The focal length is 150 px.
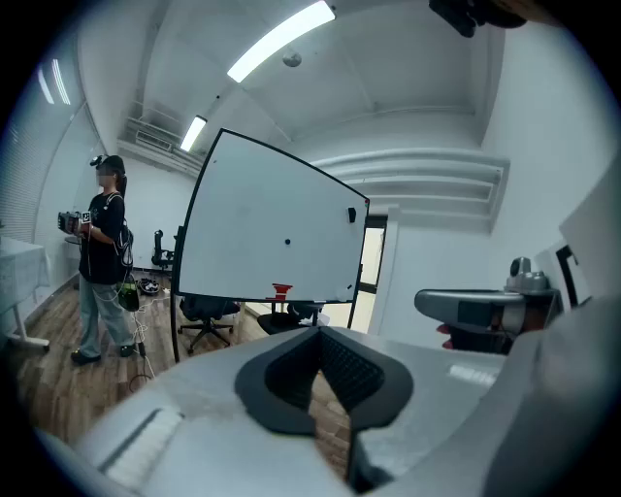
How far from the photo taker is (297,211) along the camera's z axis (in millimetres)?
871

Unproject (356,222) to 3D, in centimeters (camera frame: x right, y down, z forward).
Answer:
(34.8, -20.9, 112.9)

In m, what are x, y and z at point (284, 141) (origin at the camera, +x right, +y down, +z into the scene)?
(-0.545, -2.097, 2.443)

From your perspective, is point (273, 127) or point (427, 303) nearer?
point (427, 303)

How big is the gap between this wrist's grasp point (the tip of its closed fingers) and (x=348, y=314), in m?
1.80

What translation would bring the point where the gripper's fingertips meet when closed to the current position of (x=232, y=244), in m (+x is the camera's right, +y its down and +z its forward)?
(-0.422, -0.078, 0.588)

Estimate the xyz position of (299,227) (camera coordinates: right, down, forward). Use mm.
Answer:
(-83, -131, 885)

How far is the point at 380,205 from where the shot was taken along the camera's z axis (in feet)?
4.72

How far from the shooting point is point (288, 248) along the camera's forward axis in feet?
2.81

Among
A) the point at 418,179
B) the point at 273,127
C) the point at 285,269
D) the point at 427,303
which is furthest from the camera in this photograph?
the point at 273,127

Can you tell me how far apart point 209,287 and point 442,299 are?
86.2 centimetres

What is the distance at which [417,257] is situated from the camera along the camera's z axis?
119.8 centimetres

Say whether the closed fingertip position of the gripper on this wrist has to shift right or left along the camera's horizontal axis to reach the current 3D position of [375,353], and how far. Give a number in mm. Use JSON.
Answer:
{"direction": "right", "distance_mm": 26}

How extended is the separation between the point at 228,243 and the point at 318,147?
208.1 centimetres

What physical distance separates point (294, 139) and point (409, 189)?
2.22 m

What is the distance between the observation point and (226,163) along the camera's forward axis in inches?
25.45

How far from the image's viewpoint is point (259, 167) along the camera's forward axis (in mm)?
736

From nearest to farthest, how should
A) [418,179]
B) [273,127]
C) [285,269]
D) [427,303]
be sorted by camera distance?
[427,303] → [285,269] → [418,179] → [273,127]

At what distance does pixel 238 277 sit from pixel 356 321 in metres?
1.51

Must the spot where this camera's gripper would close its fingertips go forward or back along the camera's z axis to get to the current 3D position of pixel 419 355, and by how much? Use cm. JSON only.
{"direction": "back", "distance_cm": 5.7}

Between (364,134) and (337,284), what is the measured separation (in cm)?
193.5

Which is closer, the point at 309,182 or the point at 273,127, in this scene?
the point at 309,182

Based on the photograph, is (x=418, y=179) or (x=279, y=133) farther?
(x=279, y=133)

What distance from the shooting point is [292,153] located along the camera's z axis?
2268 mm

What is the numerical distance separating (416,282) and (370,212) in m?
0.89

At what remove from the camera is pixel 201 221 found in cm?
61.3

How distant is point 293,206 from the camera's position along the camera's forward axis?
0.86 metres
